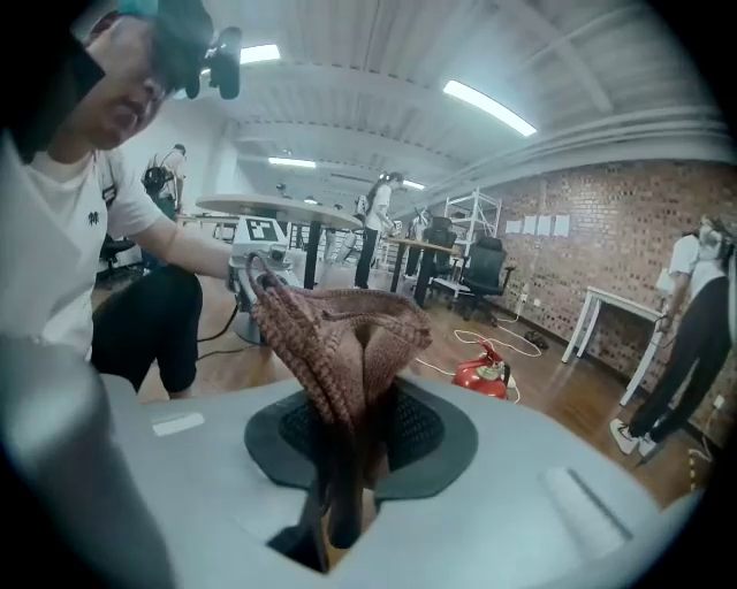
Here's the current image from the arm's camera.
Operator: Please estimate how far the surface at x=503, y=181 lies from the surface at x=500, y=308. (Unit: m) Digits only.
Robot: 2.13
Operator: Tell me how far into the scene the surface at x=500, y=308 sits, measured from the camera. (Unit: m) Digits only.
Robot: 2.28
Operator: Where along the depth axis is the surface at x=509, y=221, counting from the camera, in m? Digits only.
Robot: 2.17
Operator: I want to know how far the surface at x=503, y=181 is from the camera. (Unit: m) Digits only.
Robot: 2.18
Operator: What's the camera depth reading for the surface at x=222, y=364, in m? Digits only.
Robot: 0.60
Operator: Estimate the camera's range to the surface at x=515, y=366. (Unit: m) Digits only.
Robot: 0.93
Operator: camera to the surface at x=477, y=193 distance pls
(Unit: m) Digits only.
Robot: 2.27
